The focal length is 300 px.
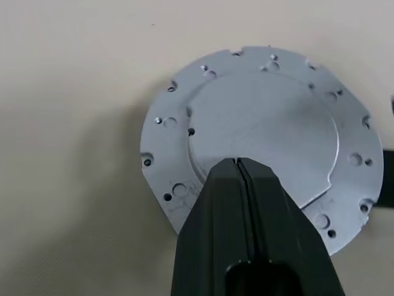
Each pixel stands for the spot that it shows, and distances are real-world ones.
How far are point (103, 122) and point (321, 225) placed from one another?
0.099 m

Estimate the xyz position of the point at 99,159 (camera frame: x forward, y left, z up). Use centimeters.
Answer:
(12.8, 4.0, -0.5)

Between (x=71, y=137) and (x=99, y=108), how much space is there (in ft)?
0.061

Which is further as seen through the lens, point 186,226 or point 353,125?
point 353,125

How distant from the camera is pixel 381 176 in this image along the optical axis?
11.2 cm

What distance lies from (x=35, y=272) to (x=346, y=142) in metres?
0.123

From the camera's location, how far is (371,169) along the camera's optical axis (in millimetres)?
113

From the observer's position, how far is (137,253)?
0.375 feet

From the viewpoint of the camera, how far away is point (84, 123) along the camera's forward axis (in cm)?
13.8

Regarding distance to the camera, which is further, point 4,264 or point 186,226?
point 4,264

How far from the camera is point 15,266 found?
0.351 feet

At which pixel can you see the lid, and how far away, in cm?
(265,135), 11.6 cm

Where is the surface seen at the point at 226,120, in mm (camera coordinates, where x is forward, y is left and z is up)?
(118, -11, 10)

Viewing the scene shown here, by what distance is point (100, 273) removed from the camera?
0.111 meters

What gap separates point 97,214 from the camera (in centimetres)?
11.9

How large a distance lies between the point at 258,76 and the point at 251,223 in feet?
0.259

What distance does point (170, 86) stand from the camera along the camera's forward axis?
132 millimetres
